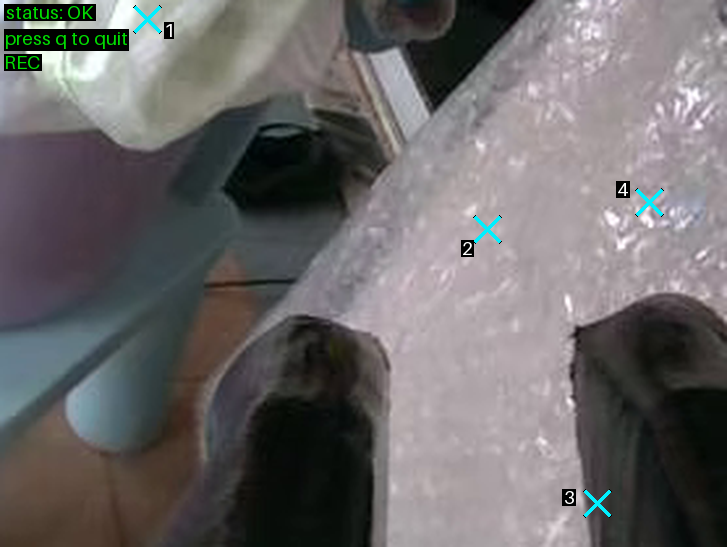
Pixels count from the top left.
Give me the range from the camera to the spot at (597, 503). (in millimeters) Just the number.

97

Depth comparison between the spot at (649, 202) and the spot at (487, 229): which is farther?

spot at (487, 229)

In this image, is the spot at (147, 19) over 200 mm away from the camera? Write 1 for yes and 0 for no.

1

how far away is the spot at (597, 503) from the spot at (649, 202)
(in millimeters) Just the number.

154

